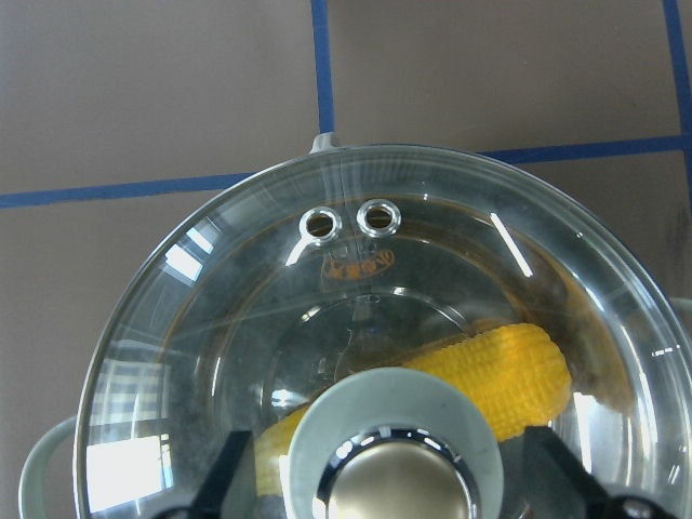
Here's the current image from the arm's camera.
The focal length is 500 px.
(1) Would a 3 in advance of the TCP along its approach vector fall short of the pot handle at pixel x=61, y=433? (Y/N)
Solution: N
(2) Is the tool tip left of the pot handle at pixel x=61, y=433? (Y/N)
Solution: N
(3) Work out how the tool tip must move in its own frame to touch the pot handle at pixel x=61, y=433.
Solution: left 5.4 in, down 0.9 in, forward 2.2 in
